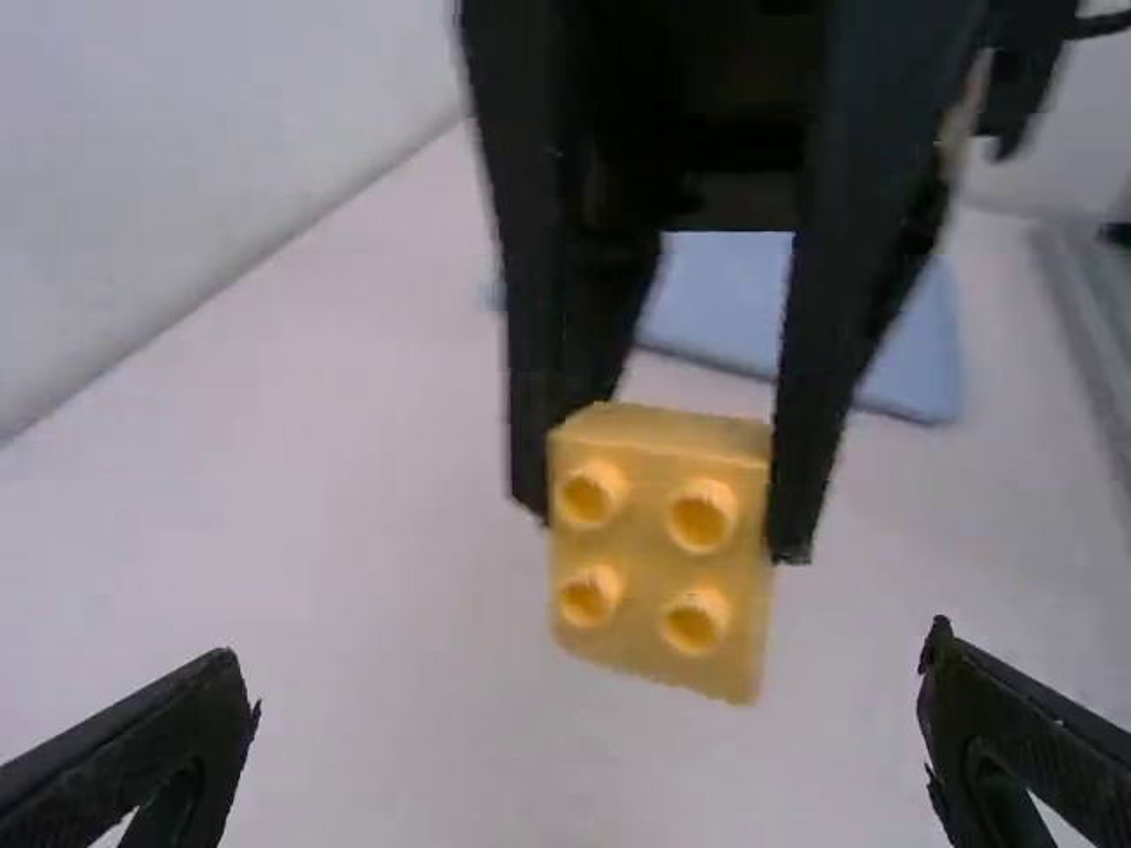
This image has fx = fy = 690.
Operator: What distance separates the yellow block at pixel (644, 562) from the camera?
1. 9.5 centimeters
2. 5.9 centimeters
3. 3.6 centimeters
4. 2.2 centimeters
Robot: 1. 9.5 centimeters
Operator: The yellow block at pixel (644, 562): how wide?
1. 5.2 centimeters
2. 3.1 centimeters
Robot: 2. 3.1 centimeters
